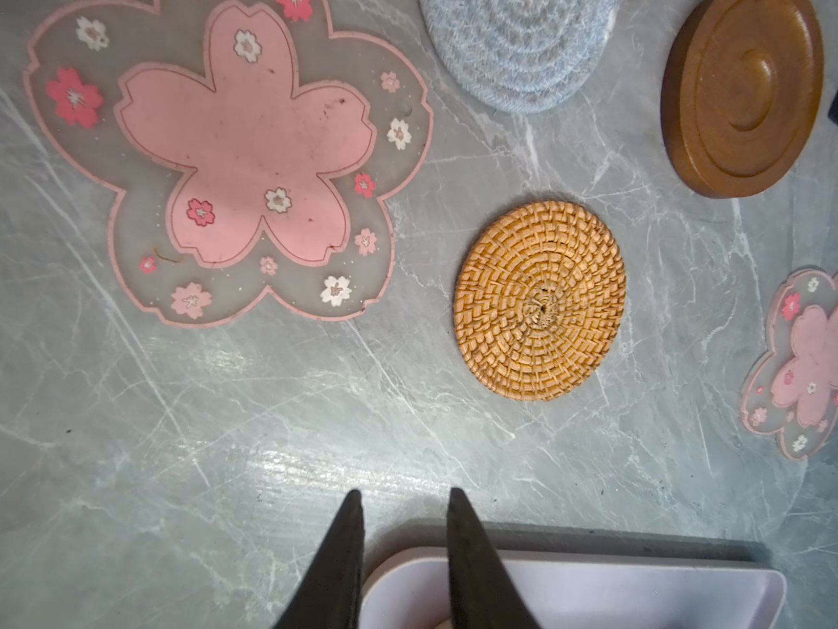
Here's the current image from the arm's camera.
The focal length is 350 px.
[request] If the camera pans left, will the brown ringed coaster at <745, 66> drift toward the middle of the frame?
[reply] no
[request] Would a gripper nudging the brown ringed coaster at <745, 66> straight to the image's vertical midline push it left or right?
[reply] left
